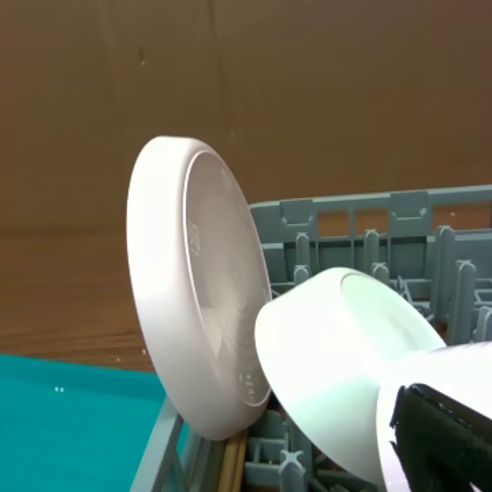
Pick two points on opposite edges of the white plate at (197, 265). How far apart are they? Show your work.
Real span ≈ 16.2 cm
Edges: (171, 137), (230, 435)
Span in pixels = √((230 − 171)² + (435 − 137)²) = 304 px
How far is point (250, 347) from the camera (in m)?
0.256
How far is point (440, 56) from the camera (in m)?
0.492
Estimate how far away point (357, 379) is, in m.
0.198
